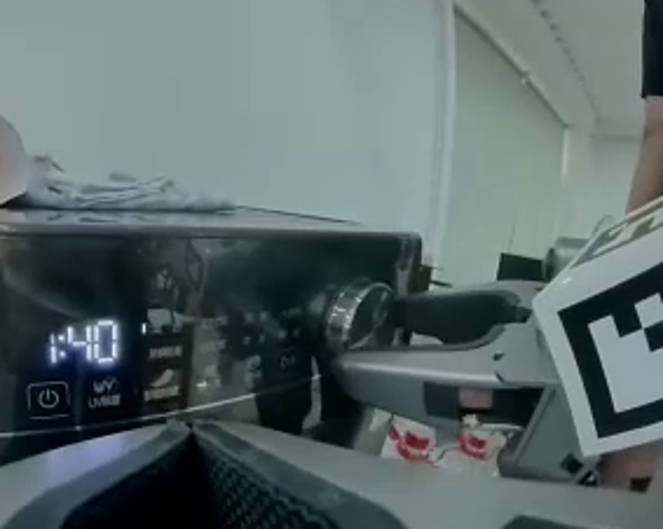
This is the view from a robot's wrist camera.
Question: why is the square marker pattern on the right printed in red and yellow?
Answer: it's actually black and white

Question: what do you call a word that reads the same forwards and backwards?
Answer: a palindrome

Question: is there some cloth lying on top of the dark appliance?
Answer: yes, there's a crumpled light-coloured cloth on top of it.

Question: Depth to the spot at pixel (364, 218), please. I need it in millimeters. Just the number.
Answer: 1489

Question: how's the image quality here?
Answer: it's fairly soft and blurry, with a slightly washed-out greenish tint.

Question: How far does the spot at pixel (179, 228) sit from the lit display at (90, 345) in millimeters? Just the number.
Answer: 67

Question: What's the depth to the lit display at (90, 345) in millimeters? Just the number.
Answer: 124

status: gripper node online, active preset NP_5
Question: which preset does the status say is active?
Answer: NP_5

